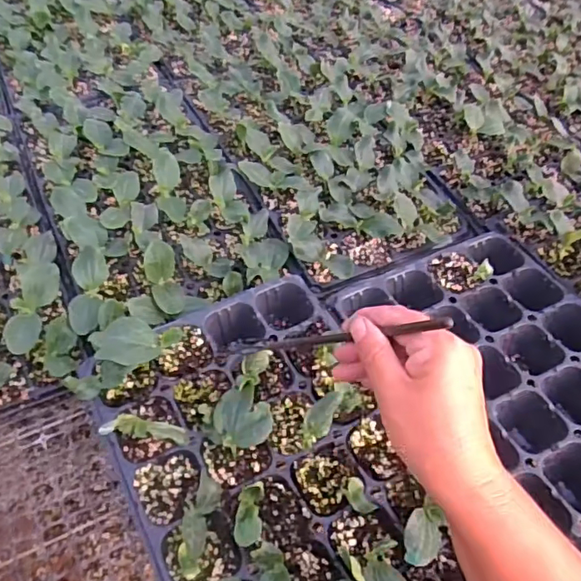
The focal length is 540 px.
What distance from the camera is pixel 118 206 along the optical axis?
2.206 feet

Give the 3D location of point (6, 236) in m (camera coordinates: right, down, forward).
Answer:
(-0.327, -0.062, 0.620)

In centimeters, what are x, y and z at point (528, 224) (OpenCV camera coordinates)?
(30.1, -8.4, 68.3)

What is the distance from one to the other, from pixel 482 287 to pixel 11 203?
0.577 meters

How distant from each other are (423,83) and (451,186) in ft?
0.696

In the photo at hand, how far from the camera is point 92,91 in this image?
880 mm

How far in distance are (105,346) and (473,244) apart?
44.4cm

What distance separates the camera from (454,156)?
77.7cm

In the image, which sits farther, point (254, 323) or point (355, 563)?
point (254, 323)

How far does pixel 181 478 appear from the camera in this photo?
1.512 feet

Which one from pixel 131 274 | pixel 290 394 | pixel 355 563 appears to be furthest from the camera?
pixel 131 274

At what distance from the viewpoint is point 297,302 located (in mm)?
618

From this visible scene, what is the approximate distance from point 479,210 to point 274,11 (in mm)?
644

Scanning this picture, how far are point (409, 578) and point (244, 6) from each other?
1.090 metres

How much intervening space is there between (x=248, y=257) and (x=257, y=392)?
17.1 cm

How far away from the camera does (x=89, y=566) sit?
0.656 m

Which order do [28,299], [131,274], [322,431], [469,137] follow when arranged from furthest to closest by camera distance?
[469,137] > [131,274] > [28,299] > [322,431]

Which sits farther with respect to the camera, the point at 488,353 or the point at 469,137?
the point at 469,137

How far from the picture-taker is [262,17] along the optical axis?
1051 mm

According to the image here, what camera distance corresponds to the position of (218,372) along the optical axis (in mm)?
526

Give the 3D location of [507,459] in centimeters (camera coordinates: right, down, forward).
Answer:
(19.4, 15.2, 48.4)

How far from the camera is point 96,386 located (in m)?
0.498

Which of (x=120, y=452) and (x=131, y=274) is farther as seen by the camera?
(x=131, y=274)
